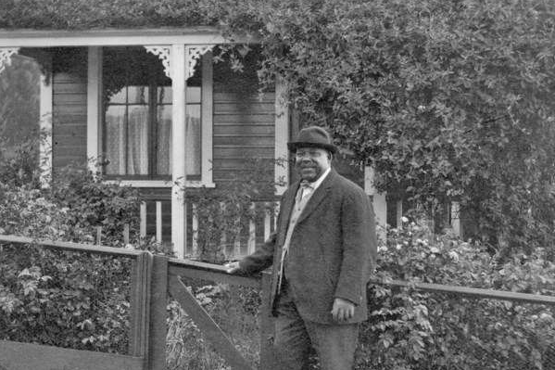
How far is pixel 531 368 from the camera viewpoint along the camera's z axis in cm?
516

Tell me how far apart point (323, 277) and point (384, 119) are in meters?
4.21

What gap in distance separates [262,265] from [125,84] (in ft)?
23.9

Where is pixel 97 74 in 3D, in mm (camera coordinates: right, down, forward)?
(-2742, -1684, 11621)

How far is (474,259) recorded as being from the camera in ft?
19.6

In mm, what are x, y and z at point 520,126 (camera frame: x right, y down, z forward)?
(2804, -674, 8748)

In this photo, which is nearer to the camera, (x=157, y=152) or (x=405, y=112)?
(x=405, y=112)

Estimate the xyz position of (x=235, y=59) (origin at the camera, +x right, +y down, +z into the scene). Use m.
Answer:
(-0.54, -1.61, 9.79)

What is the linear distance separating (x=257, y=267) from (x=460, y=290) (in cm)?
139

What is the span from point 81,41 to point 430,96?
452 centimetres

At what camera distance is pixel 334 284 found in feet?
16.0

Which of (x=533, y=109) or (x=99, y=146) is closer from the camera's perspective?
(x=533, y=109)

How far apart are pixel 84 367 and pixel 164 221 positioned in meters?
6.38

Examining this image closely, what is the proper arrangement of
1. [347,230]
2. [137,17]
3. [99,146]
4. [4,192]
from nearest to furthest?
[347,230], [4,192], [137,17], [99,146]

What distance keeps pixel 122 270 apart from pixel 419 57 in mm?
4602

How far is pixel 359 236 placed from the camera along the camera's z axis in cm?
481

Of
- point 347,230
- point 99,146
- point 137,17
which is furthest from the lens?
point 99,146

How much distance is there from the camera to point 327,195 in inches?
194

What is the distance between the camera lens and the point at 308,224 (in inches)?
196

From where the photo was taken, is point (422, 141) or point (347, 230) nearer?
point (347, 230)

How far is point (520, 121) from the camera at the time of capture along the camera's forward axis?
883 centimetres

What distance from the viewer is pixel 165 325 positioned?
5.47 m

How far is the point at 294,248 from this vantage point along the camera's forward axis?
4989 mm
